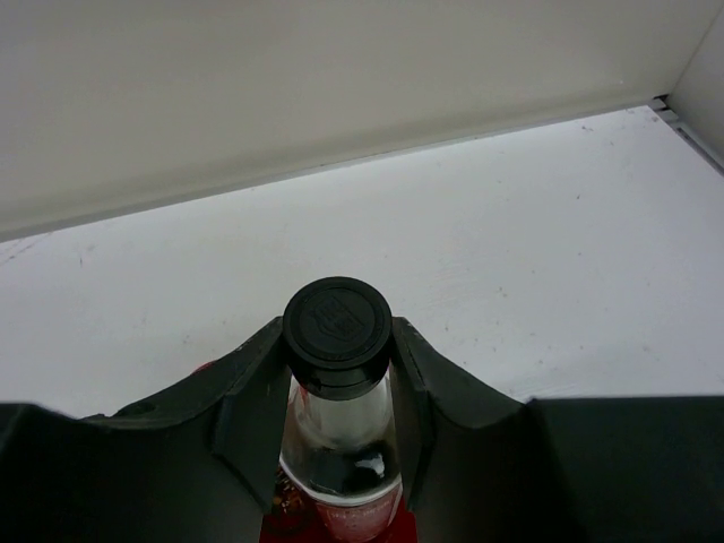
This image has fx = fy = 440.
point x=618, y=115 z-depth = 623 mm.
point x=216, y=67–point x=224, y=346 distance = 305 mm.
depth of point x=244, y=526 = 87 mm.
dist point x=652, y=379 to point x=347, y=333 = 410 mm.
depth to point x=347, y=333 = 123 mm.
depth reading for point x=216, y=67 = 481 mm.
